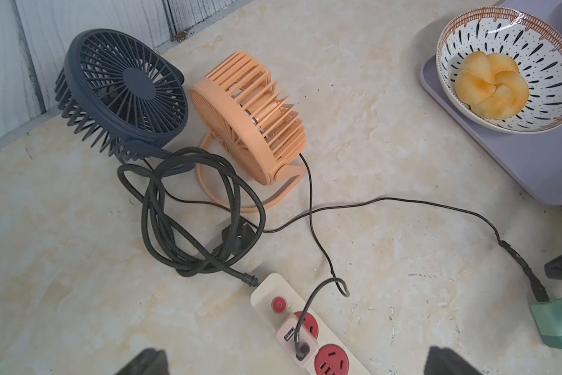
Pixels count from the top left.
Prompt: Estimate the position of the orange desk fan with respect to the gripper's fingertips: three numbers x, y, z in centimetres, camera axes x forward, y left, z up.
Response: (16.6, 2.8, 11.3)

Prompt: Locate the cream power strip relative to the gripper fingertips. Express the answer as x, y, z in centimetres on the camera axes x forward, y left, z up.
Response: (19.6, -5.4, -12.0)

